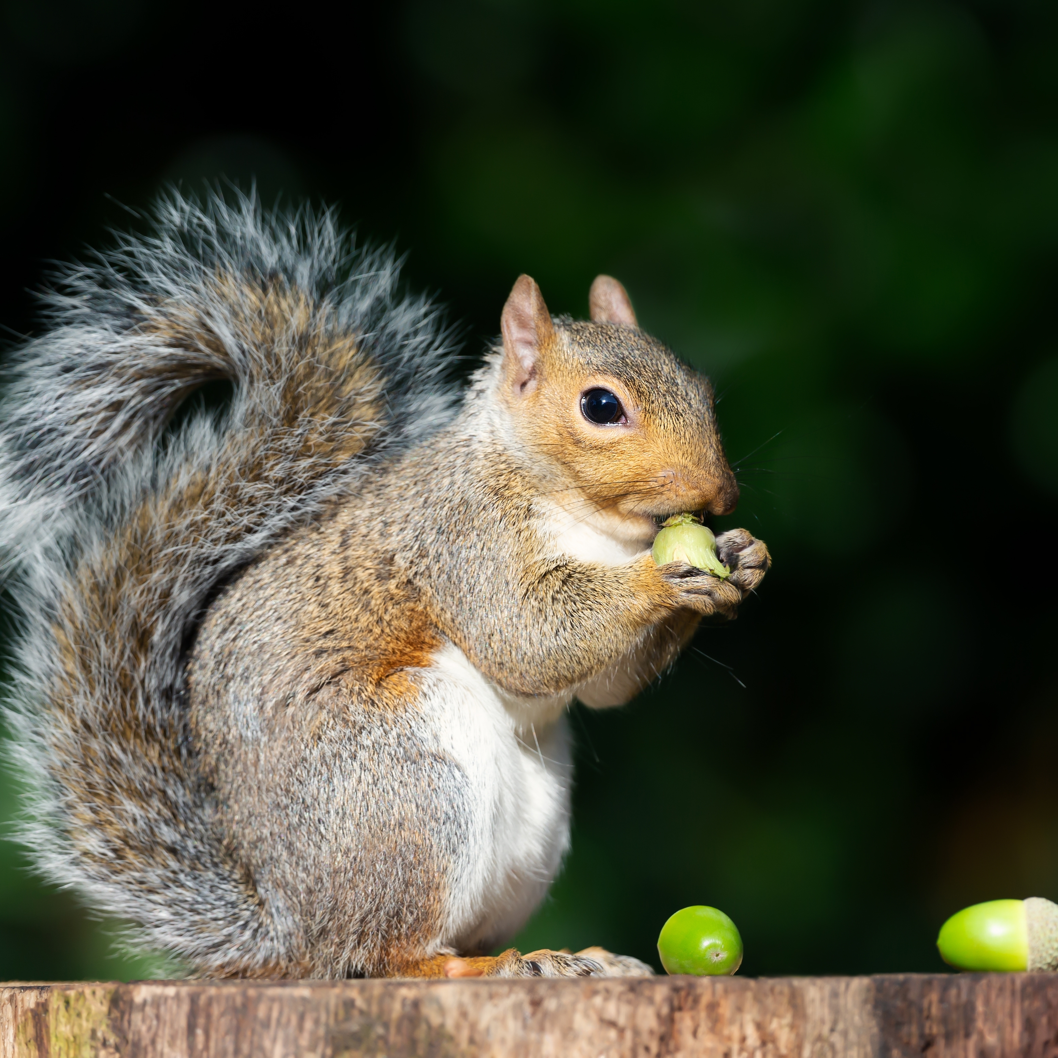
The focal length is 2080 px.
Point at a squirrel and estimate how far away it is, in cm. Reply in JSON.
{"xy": [325, 589], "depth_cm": 49.3}
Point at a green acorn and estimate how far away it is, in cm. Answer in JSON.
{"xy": [1026, 932], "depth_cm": 42.7}
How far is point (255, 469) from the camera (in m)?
0.513
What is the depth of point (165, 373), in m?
0.528
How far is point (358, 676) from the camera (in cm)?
47.5
